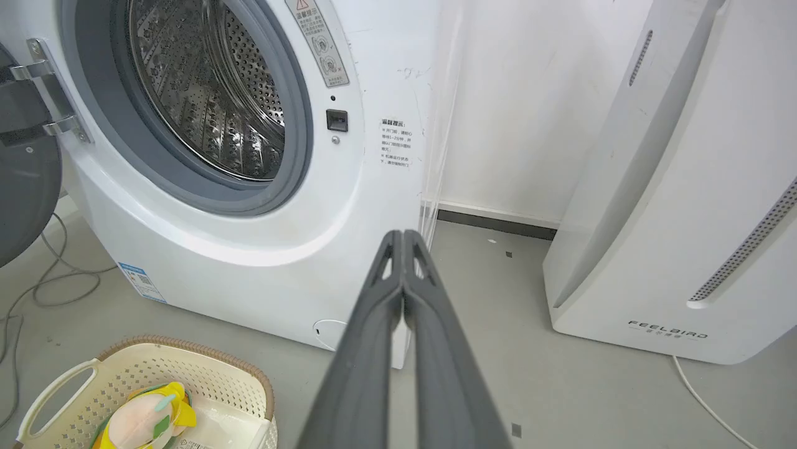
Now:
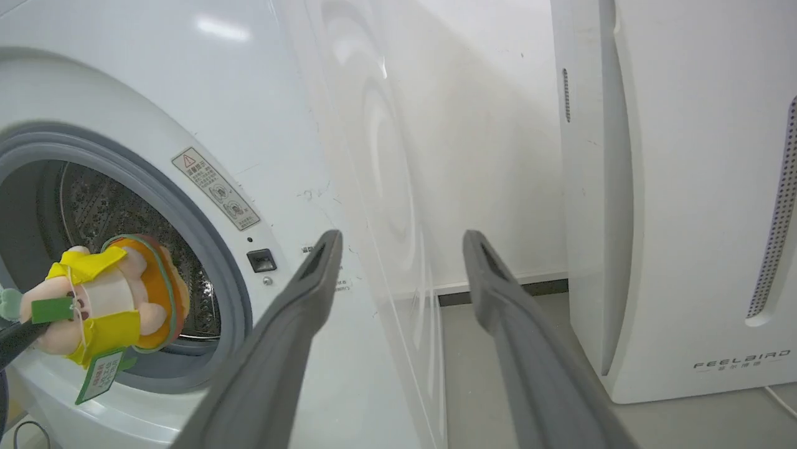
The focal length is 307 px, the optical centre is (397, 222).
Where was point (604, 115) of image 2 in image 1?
[668, 90]
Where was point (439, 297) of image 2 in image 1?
[439, 210]
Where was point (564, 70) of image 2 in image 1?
[650, 32]
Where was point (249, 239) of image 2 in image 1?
[332, 98]
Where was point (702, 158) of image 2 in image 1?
[727, 158]
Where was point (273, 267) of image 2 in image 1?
[344, 129]
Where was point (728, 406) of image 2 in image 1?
[638, 360]
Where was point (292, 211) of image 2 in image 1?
[387, 83]
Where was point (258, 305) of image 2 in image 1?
[317, 160]
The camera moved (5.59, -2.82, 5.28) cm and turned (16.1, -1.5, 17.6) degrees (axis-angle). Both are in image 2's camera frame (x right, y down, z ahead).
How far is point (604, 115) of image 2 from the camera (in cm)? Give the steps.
Same point in image 1: (668, 90)
Lens distortion: too large to triangulate
Estimated depth ≈ 36.9 cm
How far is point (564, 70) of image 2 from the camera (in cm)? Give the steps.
Same point in image 1: (650, 32)
Lens distortion: too large to triangulate
Estimated depth ≈ 45.4 cm
